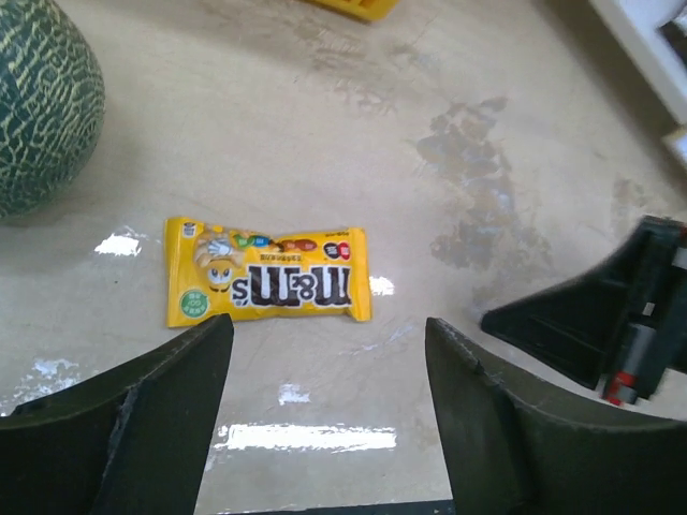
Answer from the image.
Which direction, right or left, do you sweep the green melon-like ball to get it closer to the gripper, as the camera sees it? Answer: Right.
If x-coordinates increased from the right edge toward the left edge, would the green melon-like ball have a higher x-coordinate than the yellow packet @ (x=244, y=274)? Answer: Yes.
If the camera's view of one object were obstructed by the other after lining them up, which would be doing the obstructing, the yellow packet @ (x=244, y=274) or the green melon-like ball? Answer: The green melon-like ball.
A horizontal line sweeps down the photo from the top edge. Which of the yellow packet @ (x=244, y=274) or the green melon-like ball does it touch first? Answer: The green melon-like ball.
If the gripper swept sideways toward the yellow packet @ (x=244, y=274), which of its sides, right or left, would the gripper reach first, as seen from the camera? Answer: Right.
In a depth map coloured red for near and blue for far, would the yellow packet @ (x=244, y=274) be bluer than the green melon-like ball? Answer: Yes.
